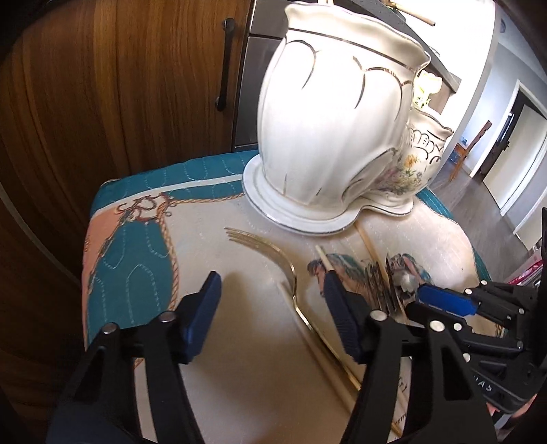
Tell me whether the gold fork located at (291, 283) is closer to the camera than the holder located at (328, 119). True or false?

False

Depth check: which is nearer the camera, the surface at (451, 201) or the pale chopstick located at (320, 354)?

The pale chopstick located at (320, 354)

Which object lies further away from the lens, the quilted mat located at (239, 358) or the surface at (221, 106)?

The surface at (221, 106)

